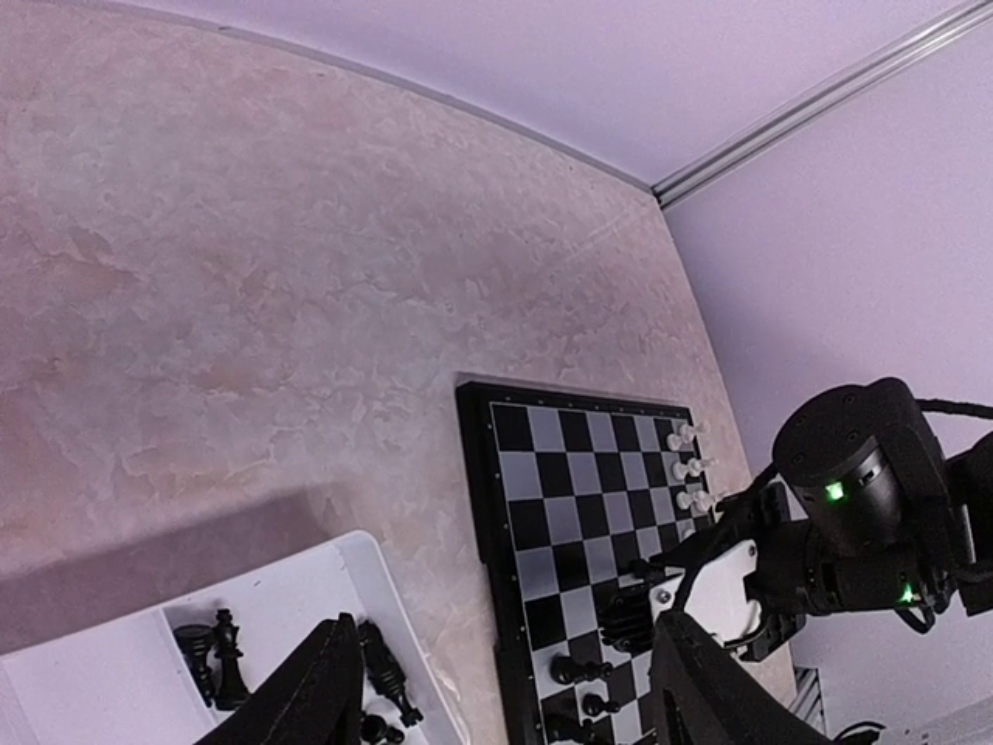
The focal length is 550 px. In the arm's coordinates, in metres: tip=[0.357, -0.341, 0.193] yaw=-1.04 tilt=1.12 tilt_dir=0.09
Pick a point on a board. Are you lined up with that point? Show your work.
Board: at (574, 488)
Where the gripper would land if lowered straight down: (243, 630)
Gap right in the picture ≈ 0.211 m
Gap up in the picture ≈ 0.107 m
Picture right, in the arm's axes = (cos(yaw), sin(yaw)) = (cos(-1.04), sin(-1.04)) = (0.506, -0.862)
Picture up, in the arm's axes = (-sin(yaw), cos(yaw)) = (0.862, 0.506)
Move = gap right × picture right + gap up × picture up = 0.211 × (0.506, -0.862) + 0.107 × (0.862, 0.506) = (0.199, -0.128) m
New position = tip + move = (0.357, -0.341) + (0.199, -0.128) = (0.556, -0.469) m
Distance to move = √(0.199² + (-0.128)²) = 0.237 m
Lined up (within 0.02 m)? 0.237 ≥ 0.02, so no
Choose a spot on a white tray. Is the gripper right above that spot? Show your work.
White tray: at (109, 683)
Where the gripper would land if lowered straight down: (243, 630)
Gap right in the picture ≈ -0.062 m
Gap up in the picture ≈ -0.034 m
Picture right, in the arm's axes = (cos(yaw), sin(yaw)) = (cos(-1.04), sin(-1.04)) = (0.506, -0.862)
Picture up, in the arm's axes = (-sin(yaw), cos(yaw)) = (0.862, 0.506)
Move = gap right × picture right + gap up × picture up = -0.062 × (0.506, -0.862) + (-0.034) × (0.862, 0.506) = (-0.061, 0.036) m
New position = tip + move = (0.357, -0.341) + (-0.061, 0.036) = (0.296, -0.305) m
Distance to move = √((-0.061)² + 0.036²) = 0.071 m
Lined up (within 0.02 m)? 0.071 ≥ 0.02, so no
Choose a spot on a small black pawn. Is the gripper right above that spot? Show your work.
Small black pawn: at (194, 640)
Where the gripper would land if lowered straight down: (243, 630)
Gap right in the picture ≈ -0.026 m
Gap up in the picture ≈ -0.008 m
Picture right, in the arm's axes = (cos(yaw), sin(yaw)) = (cos(-1.04), sin(-1.04)) = (0.506, -0.862)
Picture up, in the arm's axes = (-sin(yaw), cos(yaw)) = (0.862, 0.506)
Move = gap right × picture right + gap up × picture up = -0.026 × (0.506, -0.862) + (-0.008) × (0.862, 0.506) = (-0.020, 0.018) m
New position = tip + move = (0.357, -0.341) + (-0.020, 0.018) = (0.337, -0.323) m
Distance to move = √((-0.020)² + 0.018²) = 0.027 m
Lined up (within 0.02 m)? 0.027 ≥ 0.02, so no
